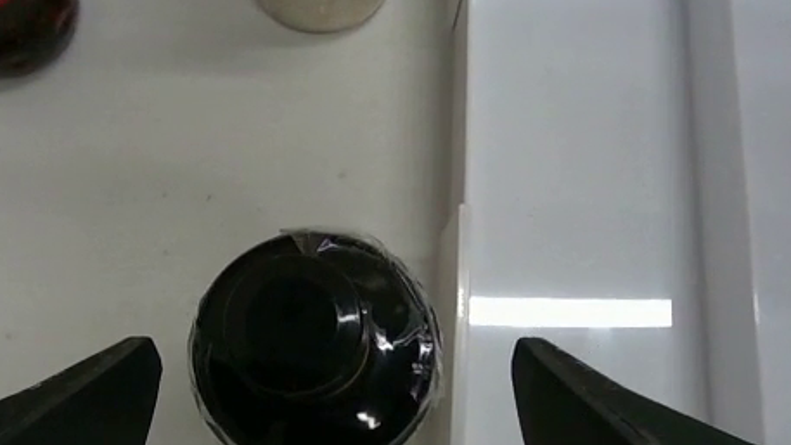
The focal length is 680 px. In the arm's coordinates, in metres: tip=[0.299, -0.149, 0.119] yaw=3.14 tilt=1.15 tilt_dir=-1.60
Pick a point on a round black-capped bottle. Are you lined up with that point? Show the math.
Round black-capped bottle: pixel (310, 374)
Spot straight below the gripper: (332, 354)
Gap right in the picture ≈ -0.004 m
Gap up in the picture ≈ -0.007 m
Picture right, in the arm's axes = (cos(yaw), sin(yaw)) = (cos(3.14), sin(3.14)) = (-1.000, 0.002)
Picture up, in the arm's axes = (-sin(yaw), cos(yaw)) = (-0.002, -1.000)
Move = gap right × picture right + gap up × picture up = -0.004 × (-1.000, 0.002) + (-0.007) × (-0.002, -1.000) = (0.004, 0.007) m
Goal = tip + move = (0.299, -0.149) + (0.004, 0.007) = (0.303, -0.142) m
Length of the move = √(0.004² + 0.007²) = 0.008 m
Lined up (within 0.02 m)? 0.008 < 0.02, so yes
